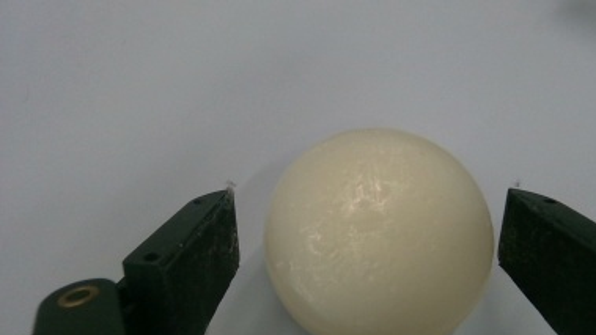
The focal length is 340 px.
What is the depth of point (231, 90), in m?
0.15
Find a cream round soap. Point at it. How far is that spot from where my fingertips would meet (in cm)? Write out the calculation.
Where the fingertips would meet: at (362, 211), depth: about 11.4 cm
Cream round soap: at (378, 236), depth: about 8.9 cm
Forward = object depth - fingertip depth = 8.9 - 11.4 = -2.5 cm
Right of the fingertips: about 0.2 cm
Down from the fingertips: about 0.5 cm
Straight-line distance = sqrt(forward^2 + right^2 + down^2) = sqrt((-2.5)^2 + 0.2^2 + 0.5^2) = 2.6 cm
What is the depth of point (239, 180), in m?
0.14
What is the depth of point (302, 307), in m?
0.09
